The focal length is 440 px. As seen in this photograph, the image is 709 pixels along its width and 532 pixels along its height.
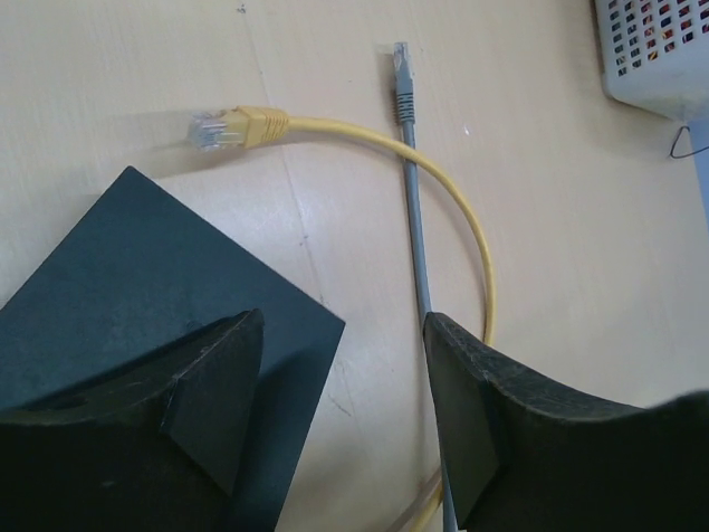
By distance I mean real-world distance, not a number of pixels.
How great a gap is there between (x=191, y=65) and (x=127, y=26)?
0.083 ft

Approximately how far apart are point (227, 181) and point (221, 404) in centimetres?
10.4

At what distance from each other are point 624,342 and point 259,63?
0.38 m

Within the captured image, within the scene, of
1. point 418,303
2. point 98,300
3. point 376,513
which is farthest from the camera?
point 418,303

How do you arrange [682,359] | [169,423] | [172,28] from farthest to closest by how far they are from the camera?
[682,359] → [172,28] → [169,423]

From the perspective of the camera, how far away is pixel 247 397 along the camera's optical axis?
0.14 metres

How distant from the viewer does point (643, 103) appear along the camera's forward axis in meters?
0.42

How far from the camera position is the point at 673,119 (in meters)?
0.50

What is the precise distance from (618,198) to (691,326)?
0.685ft

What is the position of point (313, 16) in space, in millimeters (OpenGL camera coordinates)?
(-21, 126, -221)

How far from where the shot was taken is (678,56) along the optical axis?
0.35 m

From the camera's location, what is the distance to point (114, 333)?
128mm

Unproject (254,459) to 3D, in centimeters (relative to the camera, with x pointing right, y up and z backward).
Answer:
(-3.3, -6.4, -14.4)

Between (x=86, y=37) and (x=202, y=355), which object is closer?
(x=202, y=355)

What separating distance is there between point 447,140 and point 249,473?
21.6cm

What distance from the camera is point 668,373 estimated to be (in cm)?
43.9

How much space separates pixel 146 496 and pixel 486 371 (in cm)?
6.8

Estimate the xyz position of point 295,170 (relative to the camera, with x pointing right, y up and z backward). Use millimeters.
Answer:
(-28, 45, -205)

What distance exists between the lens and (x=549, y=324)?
1.048 feet

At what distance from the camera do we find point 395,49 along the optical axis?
0.25 m

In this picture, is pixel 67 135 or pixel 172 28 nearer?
pixel 67 135

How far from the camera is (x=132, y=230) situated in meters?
0.13

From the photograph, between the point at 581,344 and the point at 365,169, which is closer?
the point at 365,169
